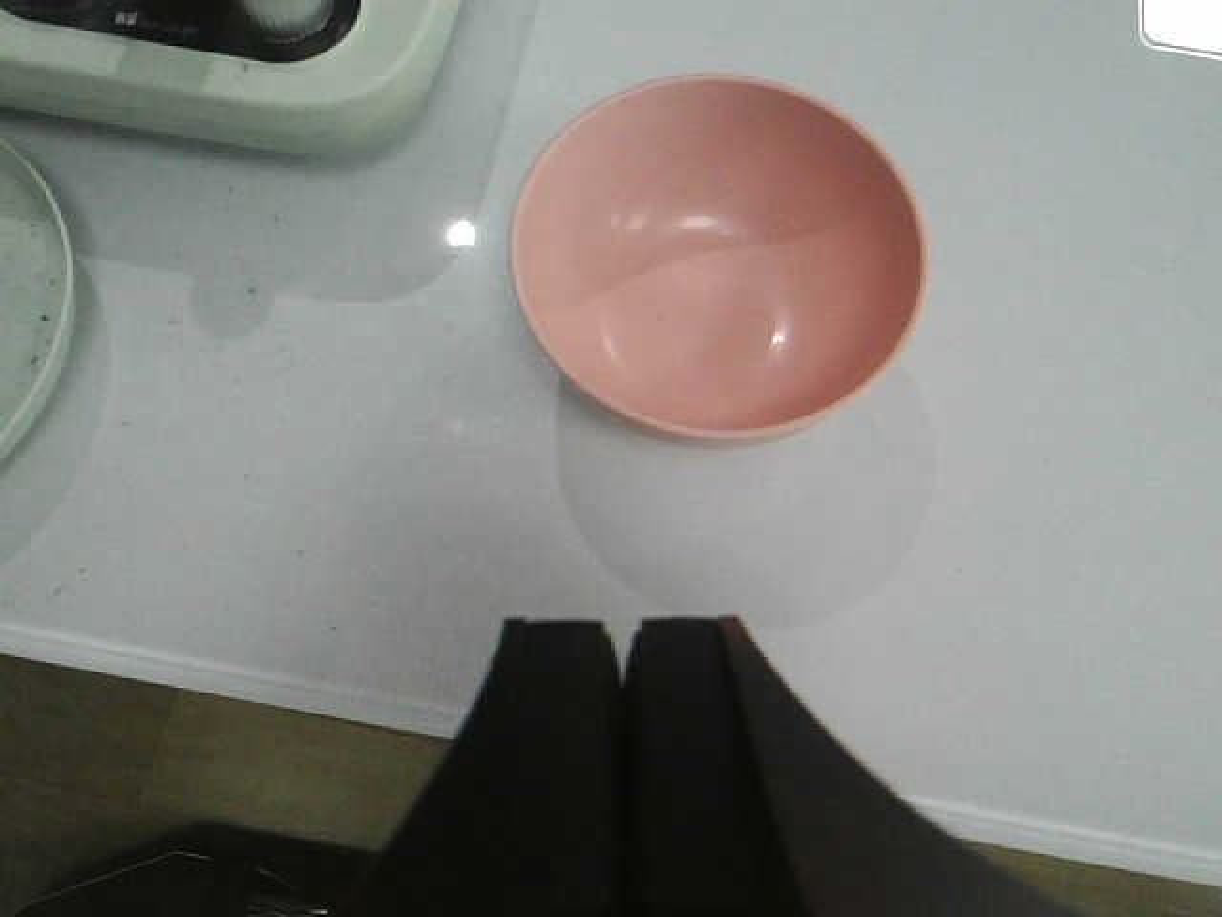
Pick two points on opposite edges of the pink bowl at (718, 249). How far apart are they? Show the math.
Actual size ≈ 13.6 cm
Edges: (512, 257), (923, 257)
Apparent size = 923 - 512 = 411 px
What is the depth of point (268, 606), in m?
0.32
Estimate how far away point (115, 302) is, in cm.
35.8
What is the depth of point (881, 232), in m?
0.33
